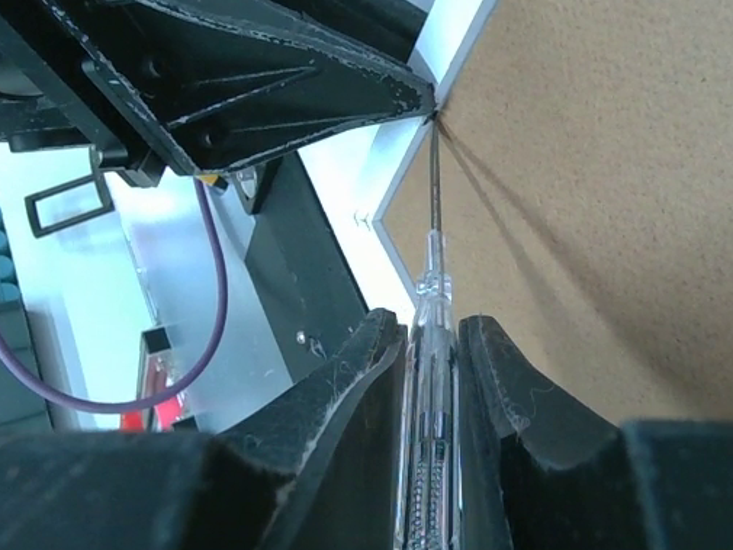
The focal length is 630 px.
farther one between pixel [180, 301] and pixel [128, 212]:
pixel [128, 212]
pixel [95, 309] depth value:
2481 millimeters
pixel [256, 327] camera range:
481 millimeters
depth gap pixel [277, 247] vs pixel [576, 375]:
231 millimeters
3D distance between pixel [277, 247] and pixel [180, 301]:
319 millimeters
